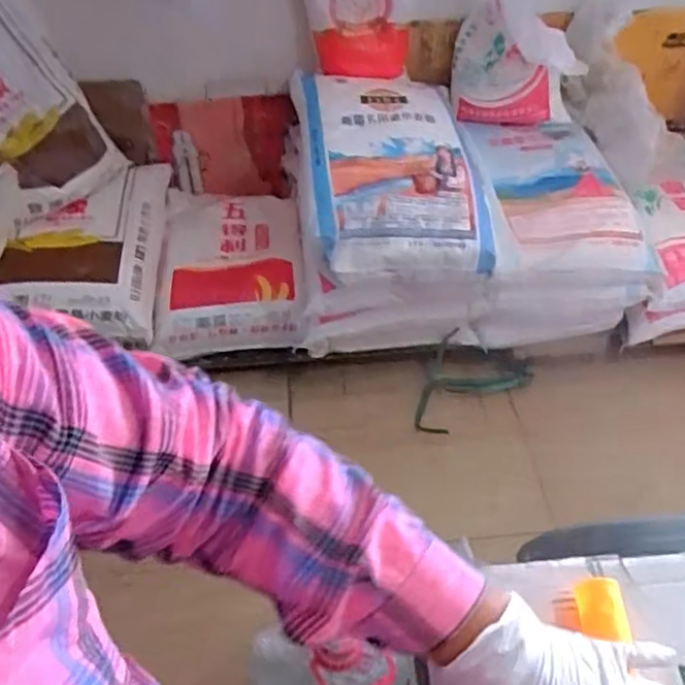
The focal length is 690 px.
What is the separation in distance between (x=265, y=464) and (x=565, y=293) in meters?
1.38

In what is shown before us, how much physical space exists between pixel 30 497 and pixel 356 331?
1.42 m

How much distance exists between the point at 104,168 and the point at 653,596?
1792mm

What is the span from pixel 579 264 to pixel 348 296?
531 mm

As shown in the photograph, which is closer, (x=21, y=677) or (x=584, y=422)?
(x=21, y=677)

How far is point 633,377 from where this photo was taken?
1.73 meters

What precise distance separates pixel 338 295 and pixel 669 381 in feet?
2.82

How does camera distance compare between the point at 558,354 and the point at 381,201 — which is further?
the point at 558,354

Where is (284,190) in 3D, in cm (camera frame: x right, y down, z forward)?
(-17.6, -46.0, 207.9)

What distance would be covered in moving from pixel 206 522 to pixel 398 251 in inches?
46.07

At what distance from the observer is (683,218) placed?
1.80 m

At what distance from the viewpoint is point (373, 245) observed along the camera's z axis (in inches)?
58.79

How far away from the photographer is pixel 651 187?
1.85 meters

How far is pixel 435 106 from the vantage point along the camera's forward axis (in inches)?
69.48

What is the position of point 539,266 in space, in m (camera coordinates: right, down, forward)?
(0.447, -0.172, 1.564)

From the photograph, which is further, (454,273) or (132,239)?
(132,239)

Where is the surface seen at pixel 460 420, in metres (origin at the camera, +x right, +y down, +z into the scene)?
(0.291, 0.192, 1.693)

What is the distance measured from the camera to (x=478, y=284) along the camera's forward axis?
1518 millimetres

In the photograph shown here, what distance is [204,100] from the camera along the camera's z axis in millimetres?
2002

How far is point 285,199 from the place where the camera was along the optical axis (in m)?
2.06

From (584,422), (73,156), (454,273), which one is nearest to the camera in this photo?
(454,273)

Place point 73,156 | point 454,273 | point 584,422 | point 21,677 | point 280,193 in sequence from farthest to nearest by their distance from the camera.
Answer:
point 280,193 → point 73,156 → point 584,422 → point 454,273 → point 21,677

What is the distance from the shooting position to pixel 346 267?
4.897 ft
